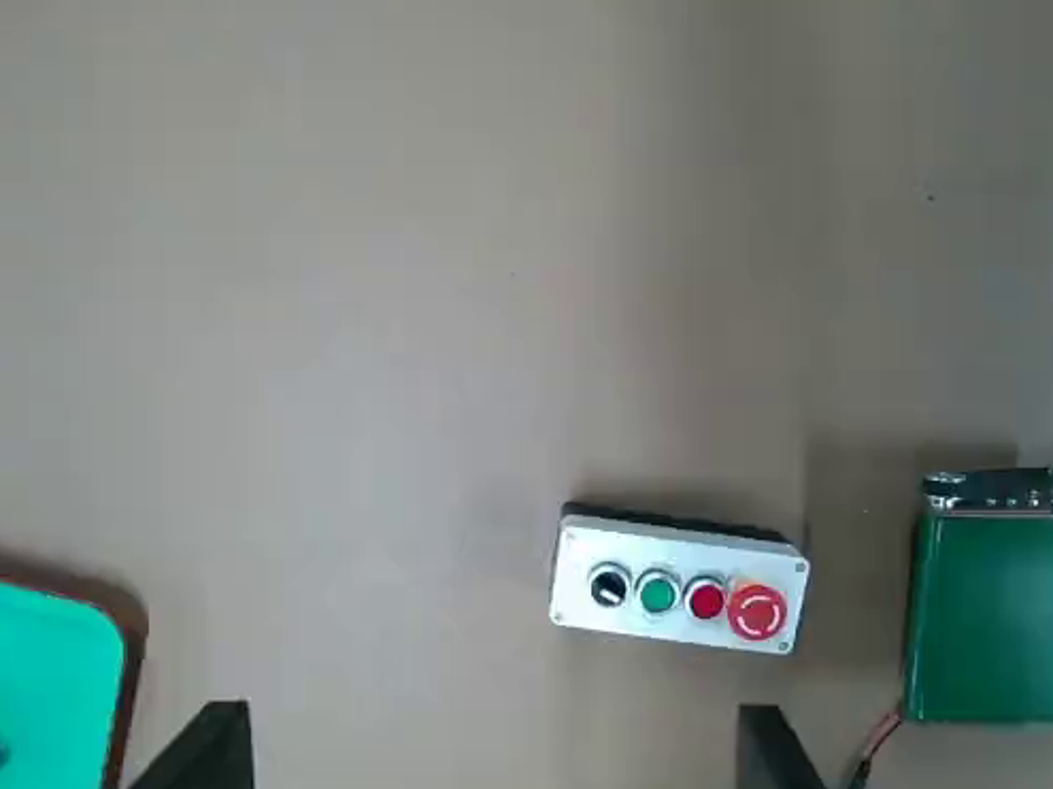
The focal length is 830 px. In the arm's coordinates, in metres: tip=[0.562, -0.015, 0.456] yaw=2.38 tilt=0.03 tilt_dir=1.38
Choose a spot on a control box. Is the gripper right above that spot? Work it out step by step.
Control box: pixel (637, 575)
Going straight down, the gripper lands at: (531, 421)
Error right in the picture ≈ 0.071 m
Error up in the picture ≈ -0.096 m
Picture right, in the arm's axes = (cos(yaw), sin(yaw)) = (cos(2.38), sin(2.38)) = (-0.724, 0.690)
Picture up, in the arm's axes = (-sin(yaw), cos(yaw)) = (-0.690, -0.724)
Move = error right * picture right + error up * picture up = 0.071 * (-0.724, 0.690) + (-0.096) * (-0.690, -0.724) = (0.015, 0.118) m
Target = tip + move = (0.562, -0.015) + (0.015, 0.118) = (0.577, 0.103) m
Distance to move = sqrt(0.015^2 + 0.118^2) = 0.119 m
Lined up (within 0.02 m)? 0.119 >= 0.02, so no
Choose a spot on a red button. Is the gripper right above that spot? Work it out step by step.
Red button: pixel (756, 602)
Going straight down, the gripper lands at: (531, 421)
Error right in the picture ≈ 0.149 m
Error up in the picture ≈ -0.112 m
Picture right, in the arm's axes = (cos(yaw), sin(yaw)) = (cos(2.38), sin(2.38)) = (-0.724, 0.690)
Picture up, in the arm's axes = (-sin(yaw), cos(yaw)) = (-0.690, -0.724)
Move = error right * picture right + error up * picture up = 0.149 * (-0.724, 0.690) + (-0.112) * (-0.690, -0.724) = (-0.031, 0.184) m
Target = tip + move = (0.562, -0.015) + (-0.031, 0.184) = (0.531, 0.169) m
Distance to move = sqrt((-0.031)^2 + 0.184^2) = 0.187 m
Lined up (within 0.02 m)? 0.187 >= 0.02, so no
